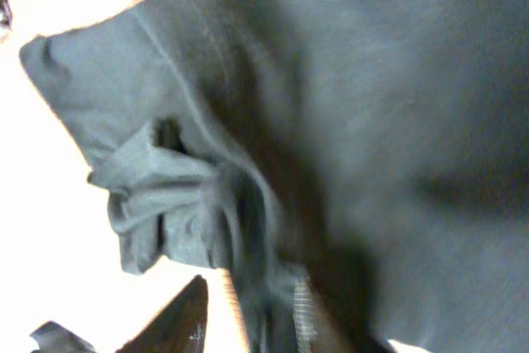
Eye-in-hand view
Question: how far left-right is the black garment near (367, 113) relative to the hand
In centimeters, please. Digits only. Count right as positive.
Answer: 5.8

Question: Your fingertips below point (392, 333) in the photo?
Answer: no

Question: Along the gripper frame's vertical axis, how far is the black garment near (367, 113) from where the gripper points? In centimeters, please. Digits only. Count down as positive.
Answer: -3.3

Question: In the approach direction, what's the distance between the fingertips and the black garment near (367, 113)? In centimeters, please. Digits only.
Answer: 8.9

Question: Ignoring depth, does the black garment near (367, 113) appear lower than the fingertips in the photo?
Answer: no

